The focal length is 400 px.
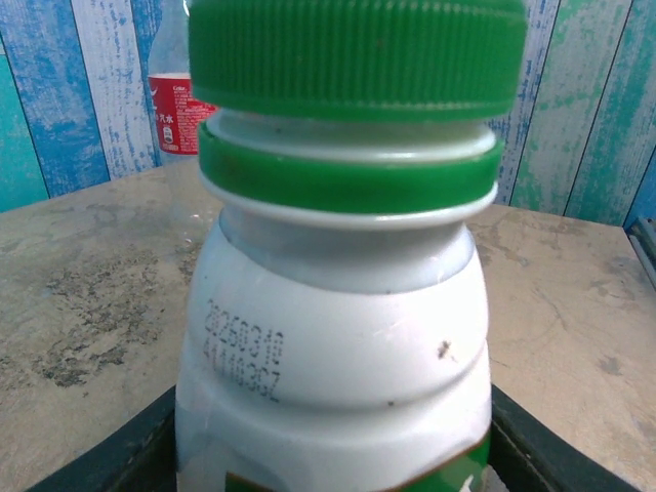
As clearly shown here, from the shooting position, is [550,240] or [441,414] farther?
[550,240]

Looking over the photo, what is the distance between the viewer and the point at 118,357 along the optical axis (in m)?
0.275

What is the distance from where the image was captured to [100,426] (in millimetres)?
224

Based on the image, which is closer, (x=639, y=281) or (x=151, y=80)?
(x=151, y=80)

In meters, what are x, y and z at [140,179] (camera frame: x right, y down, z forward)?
(-0.294, -0.104, 0.620)

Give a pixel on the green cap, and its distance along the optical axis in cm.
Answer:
(357,56), 4.1 cm

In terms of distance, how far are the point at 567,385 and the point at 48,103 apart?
2.149 feet

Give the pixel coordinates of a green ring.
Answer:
(349,174)

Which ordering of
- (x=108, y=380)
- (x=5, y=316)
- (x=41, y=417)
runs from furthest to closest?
1. (x=5, y=316)
2. (x=108, y=380)
3. (x=41, y=417)

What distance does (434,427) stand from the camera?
5.2cm

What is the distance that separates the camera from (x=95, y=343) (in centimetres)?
28.5

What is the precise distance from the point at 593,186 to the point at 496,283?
0.330m

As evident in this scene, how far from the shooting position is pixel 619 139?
553mm

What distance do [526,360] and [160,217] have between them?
16.71 inches

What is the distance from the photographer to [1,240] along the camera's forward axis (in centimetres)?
41.8

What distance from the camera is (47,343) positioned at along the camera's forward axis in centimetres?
28.3

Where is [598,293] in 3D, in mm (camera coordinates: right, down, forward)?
(259, 46, 383)

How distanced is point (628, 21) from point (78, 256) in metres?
0.703

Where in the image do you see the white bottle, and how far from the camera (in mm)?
(328, 349), 46 mm

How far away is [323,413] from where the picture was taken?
0.048 metres
